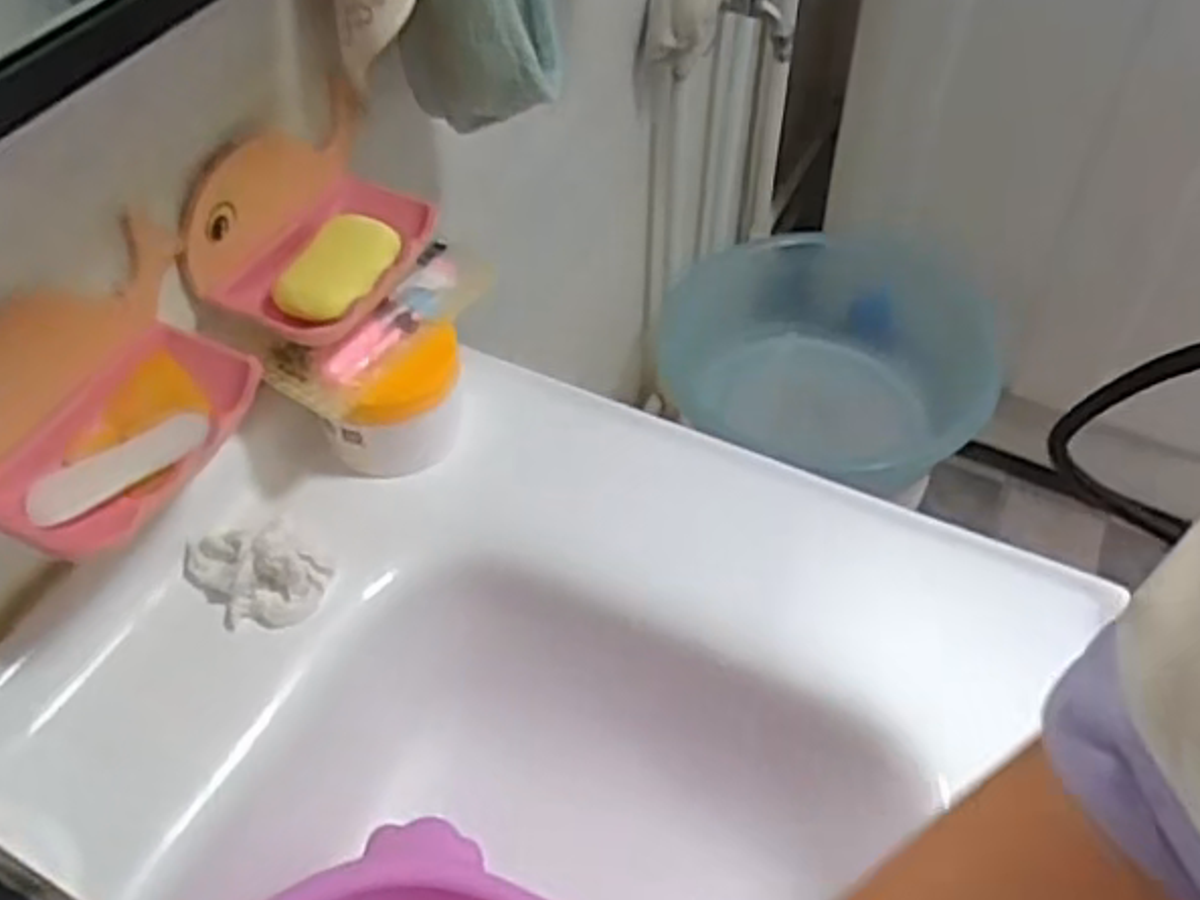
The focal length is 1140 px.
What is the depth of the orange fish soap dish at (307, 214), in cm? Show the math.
Opposite edges: (336, 81), (309, 348)
True size ≈ 14.3 cm
Size in pixels = √((336 − 309)² + (348 − 81)²) = 268 px
Distance = focal length × true size ÷ size in pixels = 1140 × 14.3 ÷ 268 = 60.8 cm
